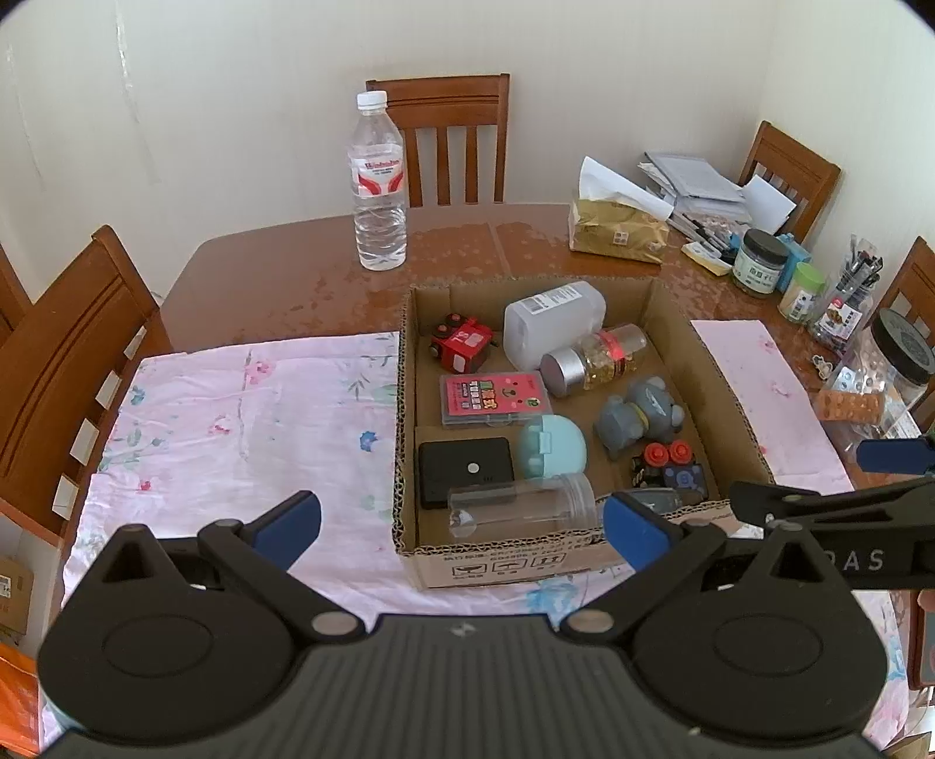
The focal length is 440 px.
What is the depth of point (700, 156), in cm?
117.9
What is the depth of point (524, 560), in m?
0.24
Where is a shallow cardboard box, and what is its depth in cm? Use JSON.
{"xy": [405, 432], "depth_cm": 28.6}
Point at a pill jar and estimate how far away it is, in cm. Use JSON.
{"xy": [594, 356], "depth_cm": 34.4}
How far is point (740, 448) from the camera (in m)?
0.27
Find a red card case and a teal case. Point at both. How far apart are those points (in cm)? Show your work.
Red card case: pixel (494, 400), depth ~ 34.6 cm
Teal case: pixel (553, 446), depth ~ 30.5 cm
Gap in the image plane ~ 5.1 cm
Depth gap = 34.6 - 30.5 = 4.1 cm
Total distance = sqrt(gap in the image plane**2 + depth gap**2) = sqrt(5.1**2 + 4.1**2) = 6.5 cm
